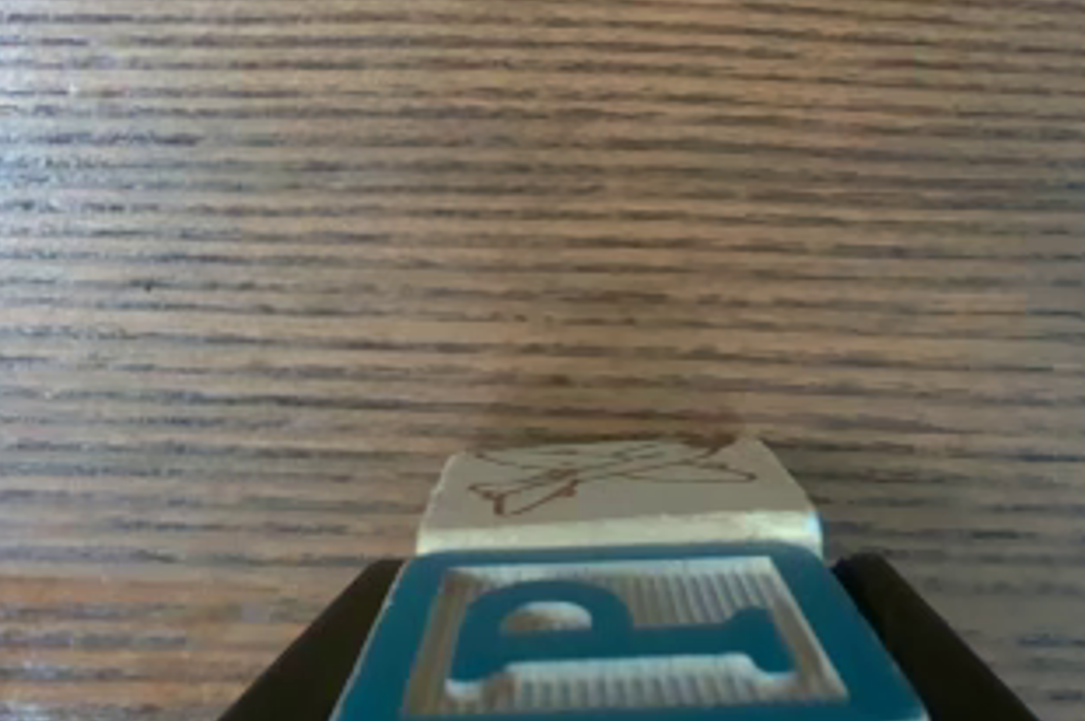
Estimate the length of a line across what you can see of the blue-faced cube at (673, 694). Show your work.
Actual span ~ 3.0 cm
Opposite edges: (348, 694), (911, 694)
Span in pixels = 911 - 348 = 563 px
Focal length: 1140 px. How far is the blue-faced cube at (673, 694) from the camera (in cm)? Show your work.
Depth = focal length * actual span / span in pixels = 1140 * 3.0 / 563 = 6.1 cm
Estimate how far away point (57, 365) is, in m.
0.111
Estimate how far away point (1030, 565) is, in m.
0.116
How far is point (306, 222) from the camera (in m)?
0.112
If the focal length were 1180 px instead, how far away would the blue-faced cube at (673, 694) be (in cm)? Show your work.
Depth = focal length * actual span / span in pixels = 1180 * 3.0 / 563 = 6.3 cm
